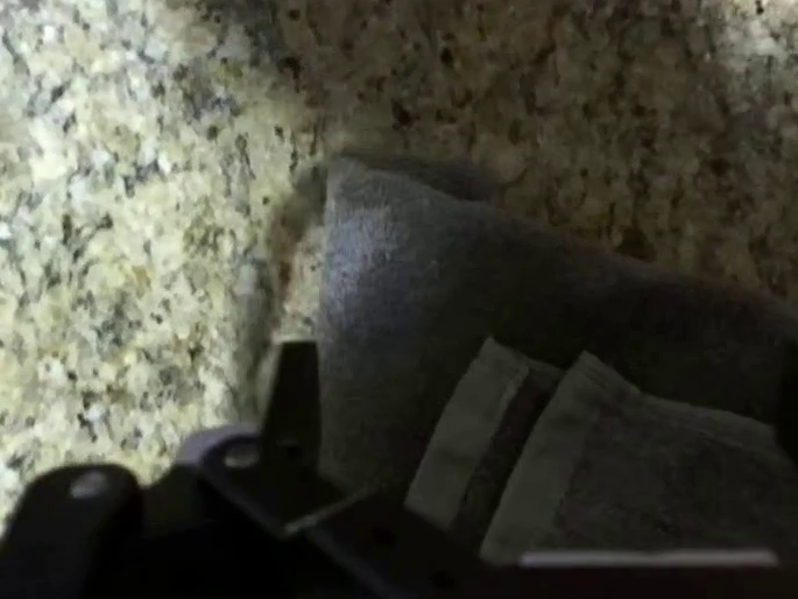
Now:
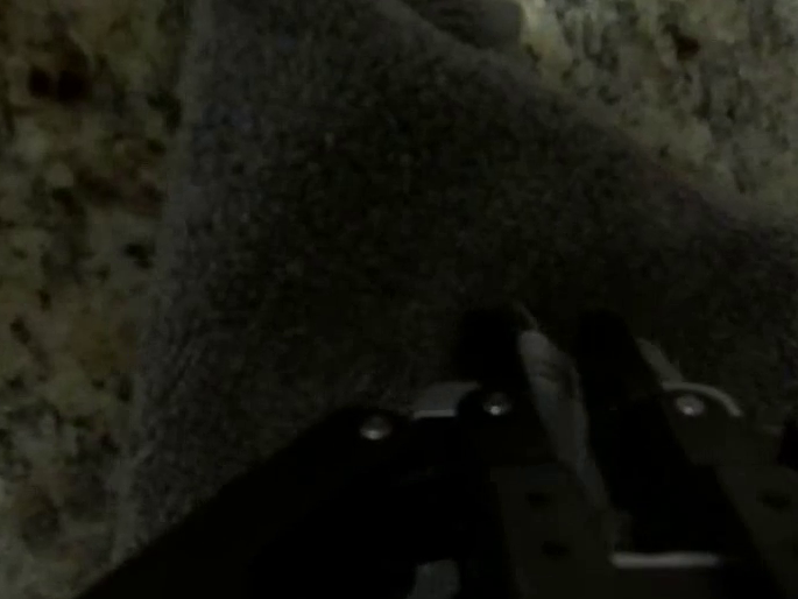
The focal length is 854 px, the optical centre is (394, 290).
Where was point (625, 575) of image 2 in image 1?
on the gripper
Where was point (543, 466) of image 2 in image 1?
on the gripper
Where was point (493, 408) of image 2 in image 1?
on the gripper
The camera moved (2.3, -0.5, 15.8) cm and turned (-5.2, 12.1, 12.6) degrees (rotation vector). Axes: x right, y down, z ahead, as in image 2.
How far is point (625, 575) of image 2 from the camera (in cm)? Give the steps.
In image 1: it moves with the camera, so can't triangulate
Depth by eye: about 9.3 cm
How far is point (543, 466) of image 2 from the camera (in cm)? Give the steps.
In image 1: it moves with the camera, so can't triangulate
Depth by eye: about 10.5 cm
